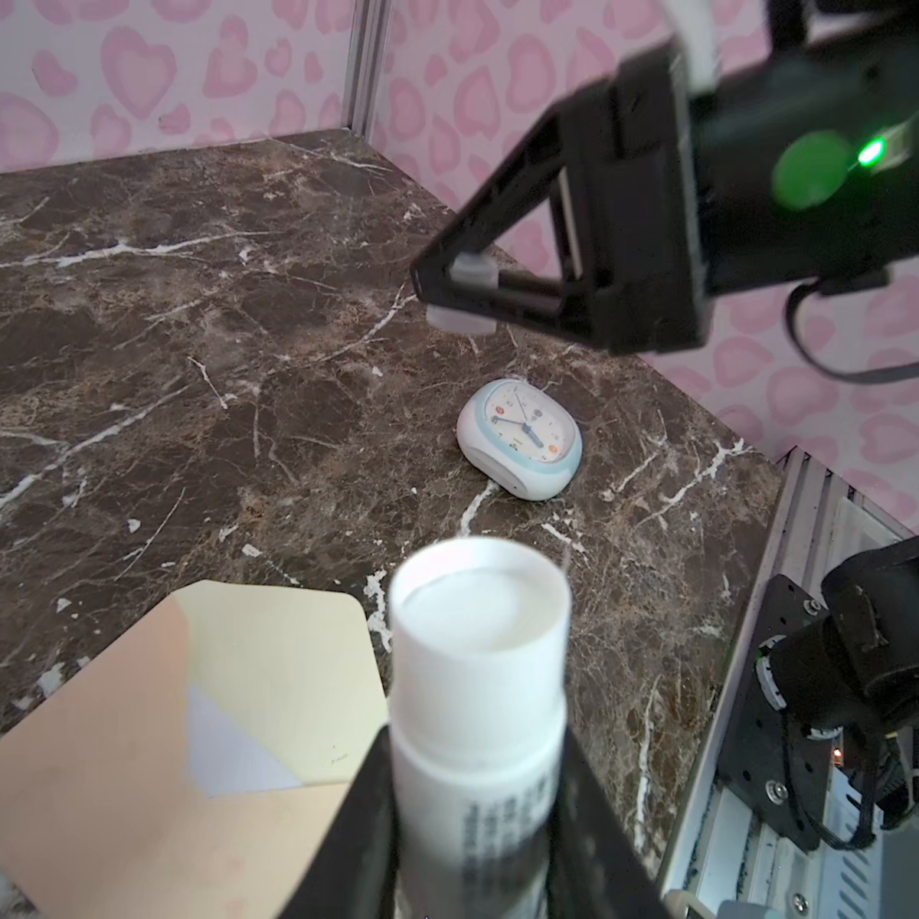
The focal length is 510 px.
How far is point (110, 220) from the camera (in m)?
0.452
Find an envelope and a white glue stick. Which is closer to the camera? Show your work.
Envelope: pixel (156, 799), depth: about 23.8 cm
White glue stick: pixel (483, 697), depth: about 6.0 cm
Compare the depths: 6.0 < 23.8
Closer to the camera: white glue stick
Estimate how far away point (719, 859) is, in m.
0.309
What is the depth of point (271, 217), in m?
0.532
